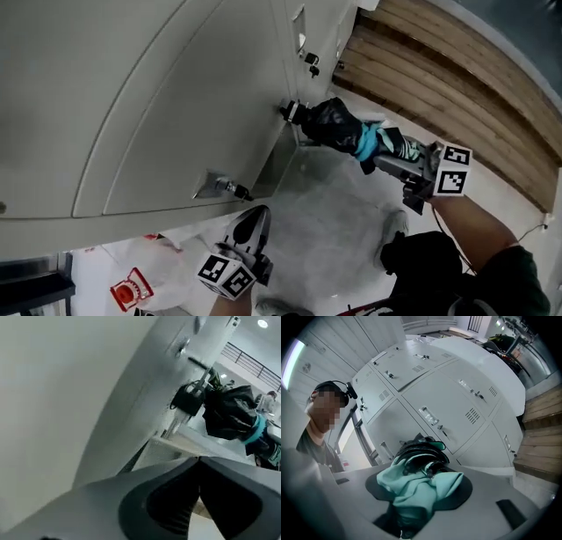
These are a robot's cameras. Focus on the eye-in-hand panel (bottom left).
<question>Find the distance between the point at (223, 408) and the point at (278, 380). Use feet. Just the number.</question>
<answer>26.7</answer>
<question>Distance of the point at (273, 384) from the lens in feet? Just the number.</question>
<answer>15.1</answer>
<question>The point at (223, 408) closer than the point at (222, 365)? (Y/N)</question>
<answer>Y</answer>
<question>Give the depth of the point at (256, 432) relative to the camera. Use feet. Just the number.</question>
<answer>0.7</answer>
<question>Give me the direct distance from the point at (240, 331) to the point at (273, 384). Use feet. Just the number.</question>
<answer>11.0</answer>
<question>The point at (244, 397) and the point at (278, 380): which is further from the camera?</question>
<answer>point at (278, 380)</answer>
